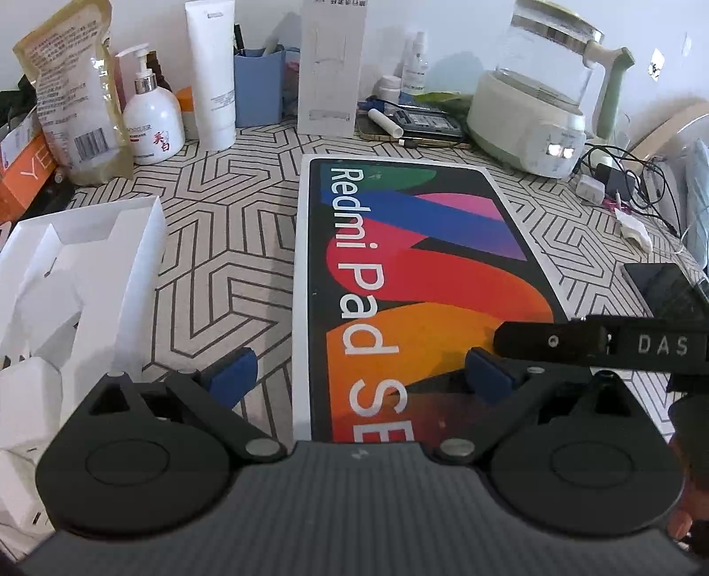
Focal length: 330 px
In camera coordinates, the spot at 382,162 has a depth of 265 mm.
Seen from the camera, the spot at 500,363 lies at a depth of 108 mm.
The nearer to the camera, of the spot at 219,437 and the spot at 247,217, is the spot at 219,437.
The camera is separated from the spot at 405,305 by 169 mm.
The z-distance from the camera to the spot at 539,342 is 130 mm.
